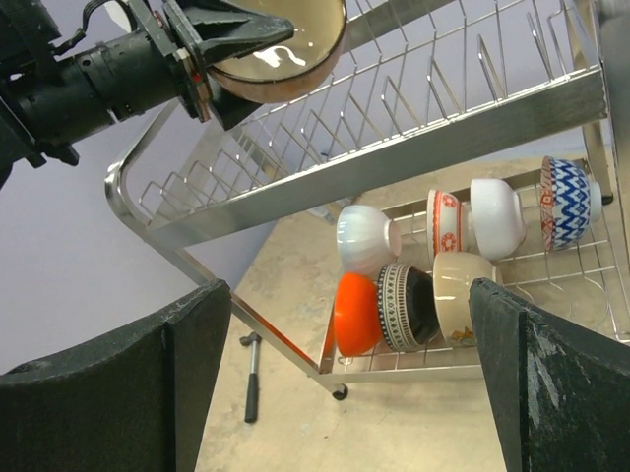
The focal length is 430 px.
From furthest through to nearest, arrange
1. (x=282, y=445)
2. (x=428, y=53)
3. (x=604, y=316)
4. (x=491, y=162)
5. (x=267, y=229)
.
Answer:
(x=267, y=229)
(x=491, y=162)
(x=428, y=53)
(x=282, y=445)
(x=604, y=316)

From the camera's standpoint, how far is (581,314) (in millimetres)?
479

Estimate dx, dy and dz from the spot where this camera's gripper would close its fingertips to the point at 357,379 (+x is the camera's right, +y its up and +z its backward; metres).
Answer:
(0.044, -0.169, -0.403)

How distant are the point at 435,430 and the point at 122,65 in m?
0.49

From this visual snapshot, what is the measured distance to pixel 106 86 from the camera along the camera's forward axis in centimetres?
33.9

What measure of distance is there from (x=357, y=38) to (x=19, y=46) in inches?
11.85

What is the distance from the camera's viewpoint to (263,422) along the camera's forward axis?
65.5cm

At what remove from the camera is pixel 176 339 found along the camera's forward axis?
10.5 cm

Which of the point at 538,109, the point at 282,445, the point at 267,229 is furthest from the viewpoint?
the point at 267,229

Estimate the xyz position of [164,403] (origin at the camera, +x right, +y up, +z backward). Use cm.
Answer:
(-3.4, -3.8, -9.9)

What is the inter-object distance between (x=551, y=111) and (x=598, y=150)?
0.35 m

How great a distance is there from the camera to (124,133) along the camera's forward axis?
0.81 meters

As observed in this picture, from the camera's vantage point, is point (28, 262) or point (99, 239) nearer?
point (28, 262)

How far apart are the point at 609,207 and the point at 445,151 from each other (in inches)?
16.75

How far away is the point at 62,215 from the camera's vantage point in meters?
0.74

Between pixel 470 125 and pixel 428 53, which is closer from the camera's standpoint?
pixel 470 125

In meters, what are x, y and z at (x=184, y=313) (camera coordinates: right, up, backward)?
(-0.033, -0.020, -0.112)

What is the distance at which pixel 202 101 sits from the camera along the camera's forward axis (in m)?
0.37

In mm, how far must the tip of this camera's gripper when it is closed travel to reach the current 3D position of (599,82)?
167

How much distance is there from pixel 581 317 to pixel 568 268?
7.1 centimetres

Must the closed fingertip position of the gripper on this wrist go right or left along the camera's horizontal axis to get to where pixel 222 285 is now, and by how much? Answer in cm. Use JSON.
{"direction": "left", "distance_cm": 4.2}

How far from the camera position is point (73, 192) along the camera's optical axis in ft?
2.48

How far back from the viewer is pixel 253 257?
1.00 metres

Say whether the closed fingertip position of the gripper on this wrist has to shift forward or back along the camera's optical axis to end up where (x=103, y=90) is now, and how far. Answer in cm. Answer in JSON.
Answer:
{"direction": "forward", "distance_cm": 19.0}

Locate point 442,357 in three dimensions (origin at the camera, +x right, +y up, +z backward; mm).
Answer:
(169, -160, -548)

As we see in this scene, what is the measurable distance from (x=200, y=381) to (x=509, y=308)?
88mm

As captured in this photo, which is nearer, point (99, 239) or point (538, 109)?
point (538, 109)
